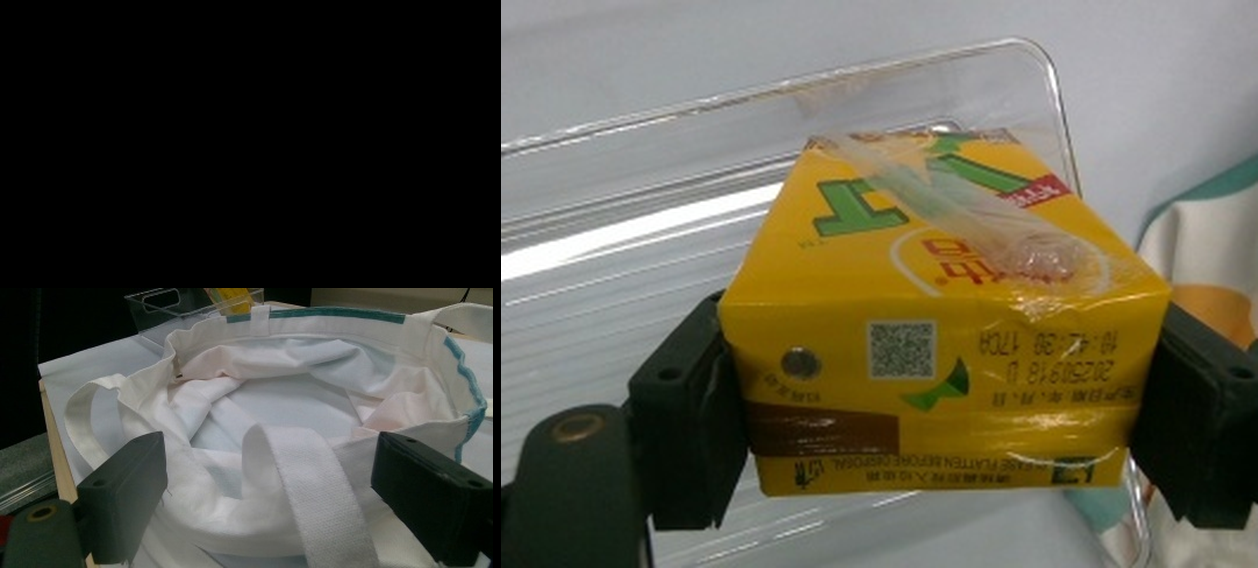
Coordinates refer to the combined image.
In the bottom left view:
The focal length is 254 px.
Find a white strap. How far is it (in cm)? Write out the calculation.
Location: (314, 486)
Edge pixels: (292, 507), (351, 487)
Apparent size = sqrt((351 - 292)^2 + (507 - 487)^2) = 62 px
Actual size: about 2.2 cm
Distance = focal length * actual size / apparent size = 254 * 2.2 / 62 = 9.0 cm
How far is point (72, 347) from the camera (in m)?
1.012
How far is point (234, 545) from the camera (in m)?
0.131
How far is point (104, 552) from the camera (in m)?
0.065
